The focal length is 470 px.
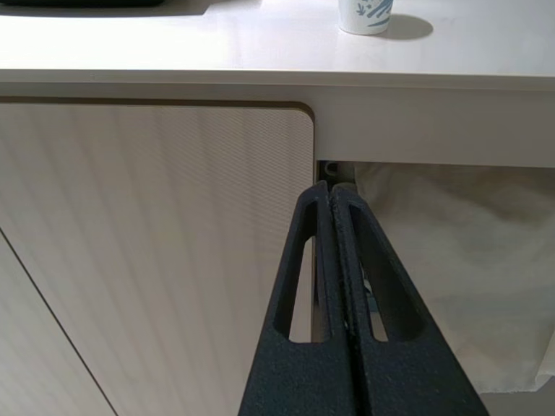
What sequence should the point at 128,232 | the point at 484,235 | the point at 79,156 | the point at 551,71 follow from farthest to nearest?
the point at 484,235
the point at 128,232
the point at 79,156
the point at 551,71

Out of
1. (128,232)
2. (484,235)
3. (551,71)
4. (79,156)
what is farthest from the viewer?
(484,235)

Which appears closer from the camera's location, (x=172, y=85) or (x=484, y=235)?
(x=172, y=85)

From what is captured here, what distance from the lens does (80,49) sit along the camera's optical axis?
0.49 metres

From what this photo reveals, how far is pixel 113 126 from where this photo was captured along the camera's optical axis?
1.590ft

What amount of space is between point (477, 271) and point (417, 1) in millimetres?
408

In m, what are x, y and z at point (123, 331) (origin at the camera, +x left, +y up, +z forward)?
(0.244, -0.197, 0.746)

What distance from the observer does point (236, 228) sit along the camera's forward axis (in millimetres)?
564

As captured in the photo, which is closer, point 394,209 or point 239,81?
point 239,81

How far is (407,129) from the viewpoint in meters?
0.47

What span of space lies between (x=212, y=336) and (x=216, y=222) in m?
0.25

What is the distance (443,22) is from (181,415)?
847 mm

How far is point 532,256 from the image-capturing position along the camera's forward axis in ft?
2.30

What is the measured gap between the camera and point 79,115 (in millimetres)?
480

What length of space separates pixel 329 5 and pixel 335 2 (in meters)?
0.01

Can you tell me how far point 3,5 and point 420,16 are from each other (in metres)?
0.51

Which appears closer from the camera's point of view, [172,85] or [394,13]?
[172,85]

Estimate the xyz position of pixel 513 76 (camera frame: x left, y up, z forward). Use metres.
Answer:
(-0.211, 0.118, 0.414)

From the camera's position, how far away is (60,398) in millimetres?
948

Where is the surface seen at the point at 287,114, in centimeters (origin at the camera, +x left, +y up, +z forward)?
(-1.0, 9.0, 45.5)

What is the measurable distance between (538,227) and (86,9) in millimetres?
686

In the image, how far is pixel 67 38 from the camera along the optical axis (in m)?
0.51

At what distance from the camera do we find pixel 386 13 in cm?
47.8
